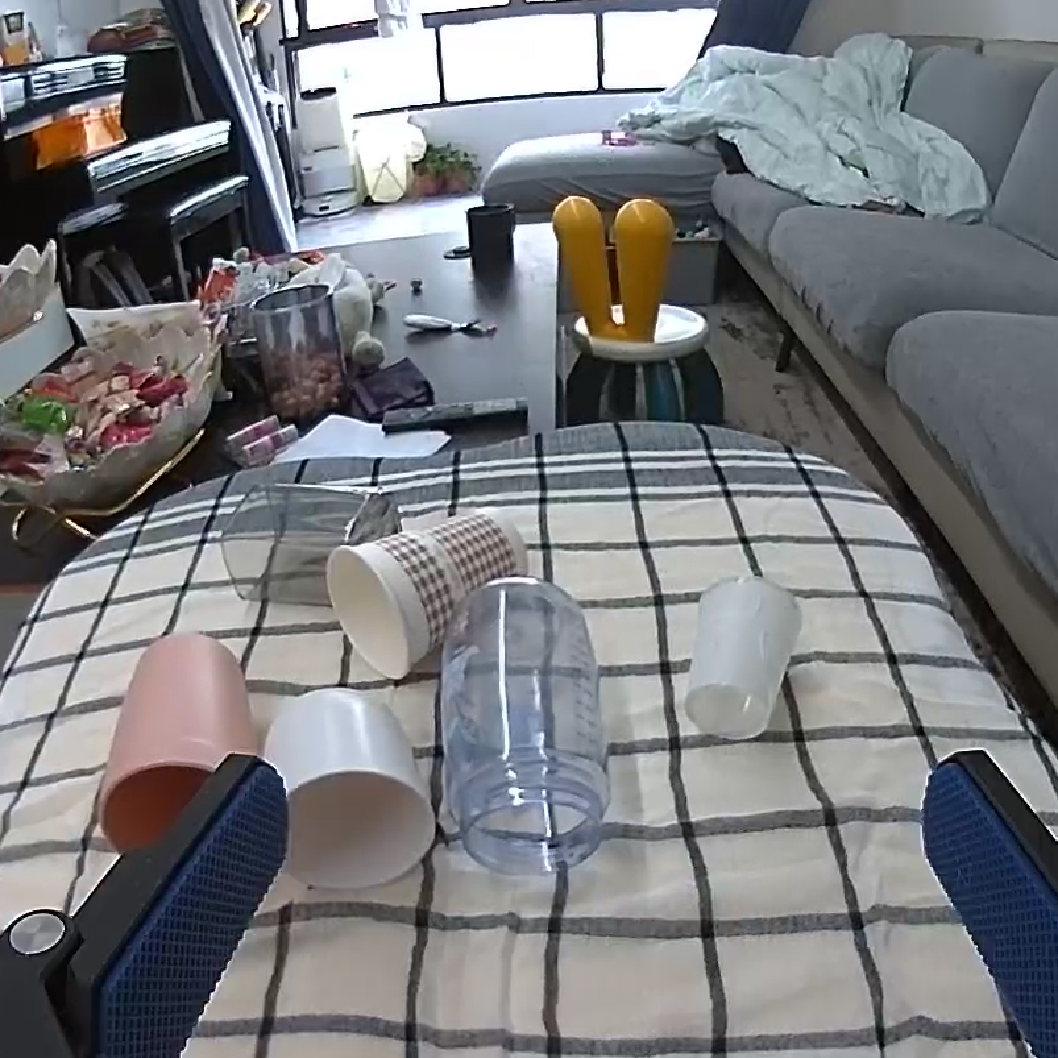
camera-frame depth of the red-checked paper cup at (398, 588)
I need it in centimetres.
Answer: 38.3 centimetres
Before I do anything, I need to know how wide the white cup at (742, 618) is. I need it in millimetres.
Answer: 43 millimetres
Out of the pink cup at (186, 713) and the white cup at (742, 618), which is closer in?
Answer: The pink cup
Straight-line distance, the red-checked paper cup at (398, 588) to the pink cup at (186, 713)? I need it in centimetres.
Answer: 12.1 centimetres
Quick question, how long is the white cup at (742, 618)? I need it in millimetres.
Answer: 78 millimetres
